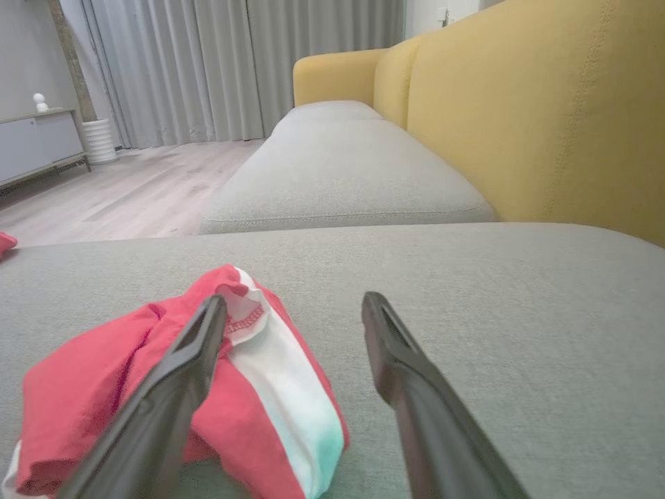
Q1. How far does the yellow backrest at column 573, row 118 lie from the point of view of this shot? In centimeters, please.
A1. 52.4 centimeters

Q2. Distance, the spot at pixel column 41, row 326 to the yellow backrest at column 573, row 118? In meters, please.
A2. 0.685 meters

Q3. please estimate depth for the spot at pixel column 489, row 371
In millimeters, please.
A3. 220 millimeters

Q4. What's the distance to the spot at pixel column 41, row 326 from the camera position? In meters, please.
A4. 0.255 meters

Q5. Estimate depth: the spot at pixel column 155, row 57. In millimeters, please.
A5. 3302 millimeters

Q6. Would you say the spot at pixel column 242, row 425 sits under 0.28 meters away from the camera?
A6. yes

